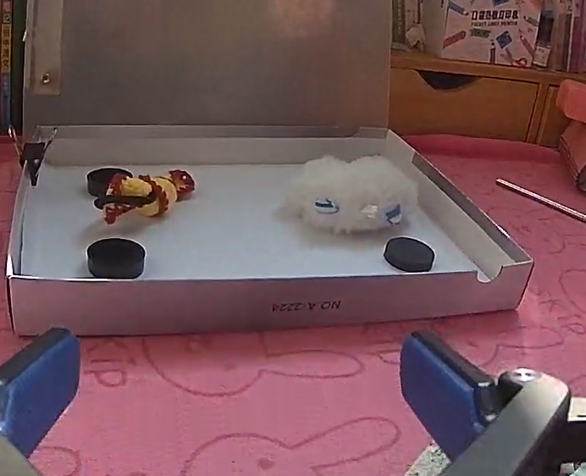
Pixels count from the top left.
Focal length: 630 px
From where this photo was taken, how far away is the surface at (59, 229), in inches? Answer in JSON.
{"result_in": 15.1}
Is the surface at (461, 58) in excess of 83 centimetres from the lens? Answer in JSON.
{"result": false}
